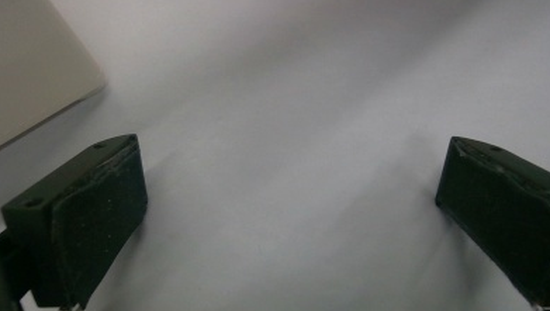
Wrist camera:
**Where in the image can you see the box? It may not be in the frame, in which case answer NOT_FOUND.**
23,64

